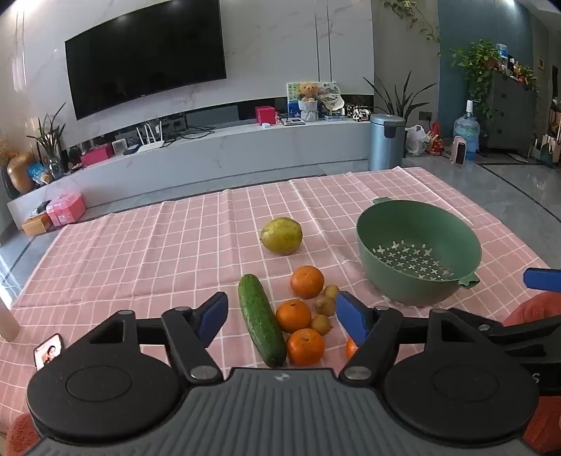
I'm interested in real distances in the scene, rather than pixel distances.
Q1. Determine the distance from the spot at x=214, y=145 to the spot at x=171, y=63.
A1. 2.3 feet

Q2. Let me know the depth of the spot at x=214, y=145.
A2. 5.6 feet

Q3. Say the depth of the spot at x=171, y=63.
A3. 4.7 feet

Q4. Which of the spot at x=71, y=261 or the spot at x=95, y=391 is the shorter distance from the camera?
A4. the spot at x=95, y=391

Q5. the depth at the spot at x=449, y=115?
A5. 6.9 feet

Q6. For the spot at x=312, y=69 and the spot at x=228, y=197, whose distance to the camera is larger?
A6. the spot at x=312, y=69

